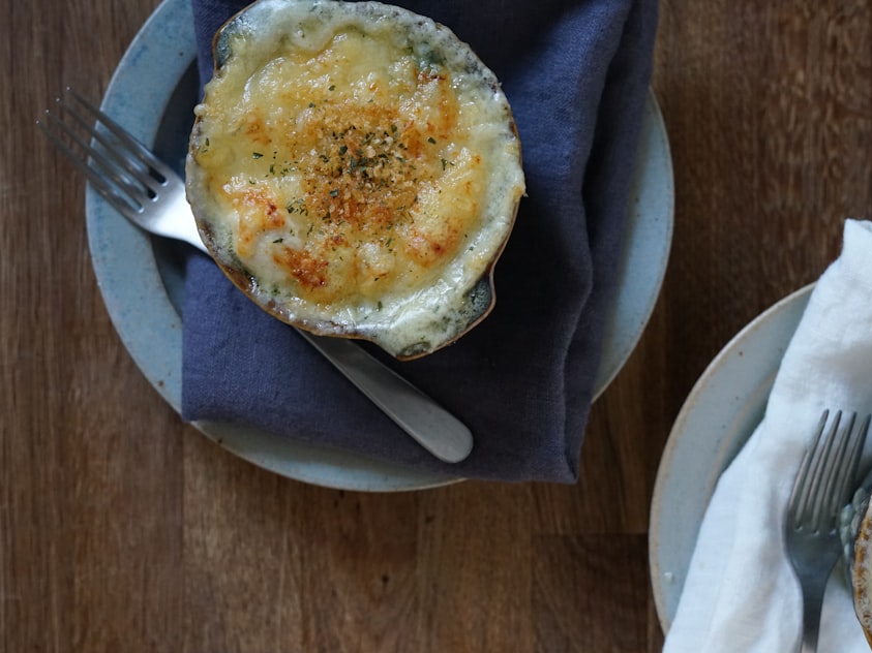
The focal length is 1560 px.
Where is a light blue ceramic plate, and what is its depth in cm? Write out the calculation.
Position in the image: (712, 440)
Opposite edges: (662, 626), (802, 288)
Apparent size = sqrt((802 - 662)^2 + (626 - 288)^2) = 366 px
Actual size: about 12.3 cm
Distance = focal length * actual size / apparent size = 1560 * 12.3 / 366 = 52.4 cm
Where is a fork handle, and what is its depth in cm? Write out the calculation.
Position in the image: (397, 400)
Opposite edges: (298, 330), (468, 454)
Apparent size = sqrt((468 - 298)^2 + (454 - 330)^2) = 210 px
Actual size: about 6.9 cm
Distance = focal length * actual size / apparent size = 1560 * 6.9 / 210 = 51.3 cm
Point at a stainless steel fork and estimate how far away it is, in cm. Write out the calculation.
Position in the image: (177, 220)
Opposite edges: (47, 112), (465, 456)
Apparent size = sqrt((465 - 47)^2 + (456 - 112)^2) = 541 px
Actual size: about 18.2 cm
Distance = focal length * actual size / apparent size = 1560 * 18.2 / 541 = 52.5 cm
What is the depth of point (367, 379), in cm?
51.0
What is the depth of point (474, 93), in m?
0.47
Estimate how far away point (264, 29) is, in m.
0.47
